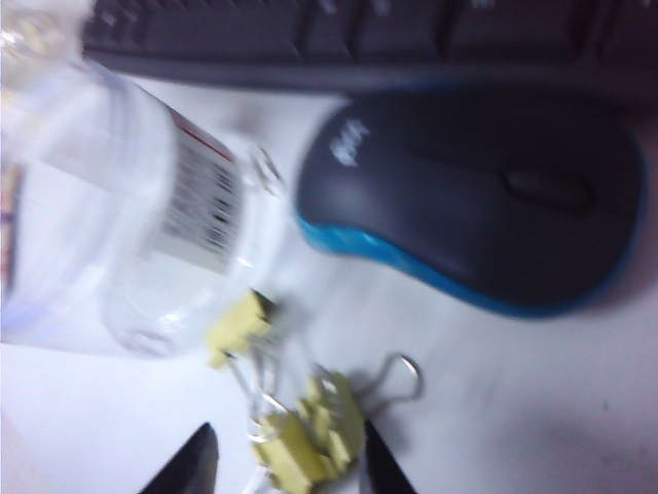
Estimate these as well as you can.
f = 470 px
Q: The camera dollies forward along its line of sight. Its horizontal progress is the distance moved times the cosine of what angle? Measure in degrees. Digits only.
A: 53
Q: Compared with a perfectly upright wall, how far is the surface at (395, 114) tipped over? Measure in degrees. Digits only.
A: 75
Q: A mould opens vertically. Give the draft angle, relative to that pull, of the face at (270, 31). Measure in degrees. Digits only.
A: 83
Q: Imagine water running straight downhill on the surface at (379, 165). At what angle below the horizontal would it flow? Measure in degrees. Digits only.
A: 8
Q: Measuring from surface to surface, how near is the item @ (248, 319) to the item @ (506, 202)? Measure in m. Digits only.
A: 0.032
